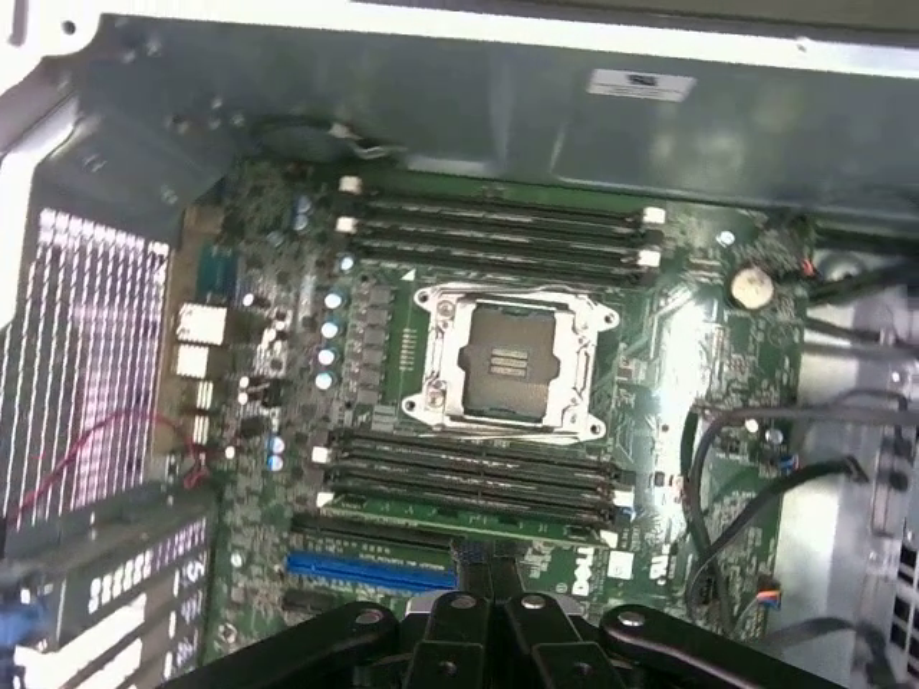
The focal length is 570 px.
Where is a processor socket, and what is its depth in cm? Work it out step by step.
Location: (509, 359)
Endpoints: (427, 352), (592, 372)
Size in the image = √((592 - 427)² + (372 - 352)²) = 166 px
Physical size ≈ 8.3 cm
Distance = focal length · physical size / size in the image = 570 · 8.3 / 166 = 28.5 cm
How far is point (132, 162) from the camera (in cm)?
19.9
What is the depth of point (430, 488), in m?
0.288
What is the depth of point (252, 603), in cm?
29.8
